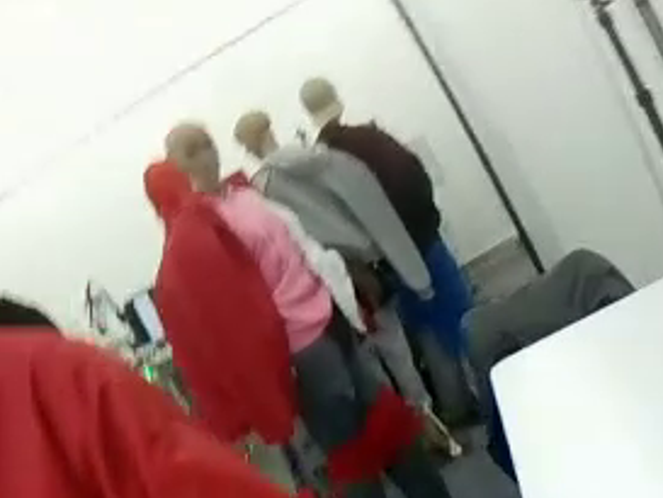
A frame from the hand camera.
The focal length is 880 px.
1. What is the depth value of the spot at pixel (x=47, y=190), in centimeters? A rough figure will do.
roughly 527 centimeters
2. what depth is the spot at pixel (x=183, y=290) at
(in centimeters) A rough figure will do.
roughly 241 centimeters
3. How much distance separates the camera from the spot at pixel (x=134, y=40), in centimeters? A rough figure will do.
roughly 509 centimeters
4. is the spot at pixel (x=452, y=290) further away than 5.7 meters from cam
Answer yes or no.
no
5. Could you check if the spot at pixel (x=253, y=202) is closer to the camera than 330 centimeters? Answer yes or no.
yes
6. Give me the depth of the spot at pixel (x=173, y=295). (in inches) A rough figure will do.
roughly 95 inches
